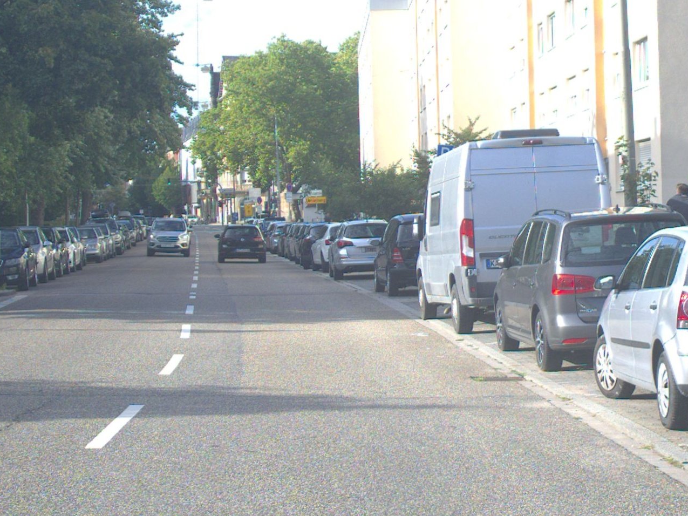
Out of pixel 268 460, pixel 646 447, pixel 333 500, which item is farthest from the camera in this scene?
pixel 646 447

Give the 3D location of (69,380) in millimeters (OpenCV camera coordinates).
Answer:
(-2547, 1135, 17290)

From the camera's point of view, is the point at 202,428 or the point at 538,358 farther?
the point at 538,358

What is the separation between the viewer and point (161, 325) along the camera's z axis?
86.4 feet

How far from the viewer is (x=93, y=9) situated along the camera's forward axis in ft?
184

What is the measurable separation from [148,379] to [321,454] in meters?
5.54

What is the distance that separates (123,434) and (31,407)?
2.22 meters

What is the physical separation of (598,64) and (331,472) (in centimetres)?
5229

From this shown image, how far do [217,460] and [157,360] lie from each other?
8.11 meters

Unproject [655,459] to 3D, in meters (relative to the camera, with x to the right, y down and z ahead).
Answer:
(2.01, 1.29, 11.87)

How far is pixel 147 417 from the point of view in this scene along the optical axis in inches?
563

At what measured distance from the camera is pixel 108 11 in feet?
185

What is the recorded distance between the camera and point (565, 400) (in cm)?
1601

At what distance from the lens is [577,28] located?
66.6m

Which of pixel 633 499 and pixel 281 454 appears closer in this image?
pixel 633 499

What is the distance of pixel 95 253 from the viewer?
58202 mm

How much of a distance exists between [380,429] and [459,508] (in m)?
3.76

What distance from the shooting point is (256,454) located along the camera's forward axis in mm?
12066

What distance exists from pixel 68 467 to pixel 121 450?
0.89m

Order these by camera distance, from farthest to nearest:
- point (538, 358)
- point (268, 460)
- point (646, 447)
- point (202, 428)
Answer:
point (538, 358) > point (202, 428) > point (646, 447) > point (268, 460)

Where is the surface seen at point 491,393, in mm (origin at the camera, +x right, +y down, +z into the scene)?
(1326, 1208, 16604)

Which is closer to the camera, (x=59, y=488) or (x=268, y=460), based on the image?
(x=59, y=488)

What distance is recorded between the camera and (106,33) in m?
53.7
